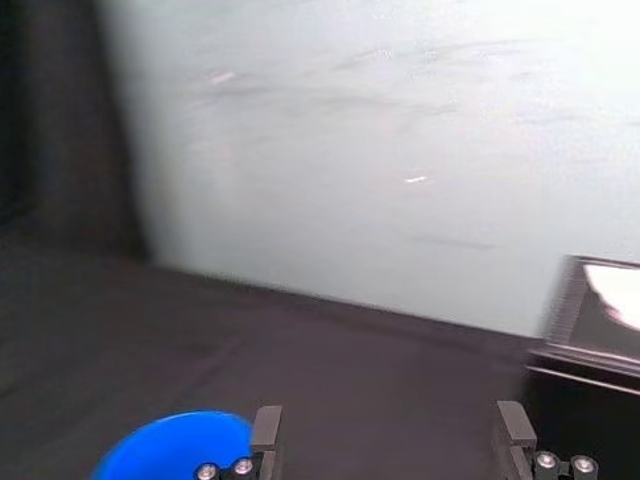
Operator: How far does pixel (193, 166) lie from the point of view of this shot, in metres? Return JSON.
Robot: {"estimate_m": 0.930}
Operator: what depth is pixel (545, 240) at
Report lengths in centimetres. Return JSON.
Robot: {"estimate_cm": 64.9}
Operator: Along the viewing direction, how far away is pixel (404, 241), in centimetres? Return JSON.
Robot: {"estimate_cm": 76.3}
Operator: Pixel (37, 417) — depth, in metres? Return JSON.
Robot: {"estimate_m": 0.411}
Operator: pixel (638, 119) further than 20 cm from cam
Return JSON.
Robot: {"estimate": true}
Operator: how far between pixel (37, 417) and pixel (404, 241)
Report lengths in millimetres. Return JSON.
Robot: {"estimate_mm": 510}
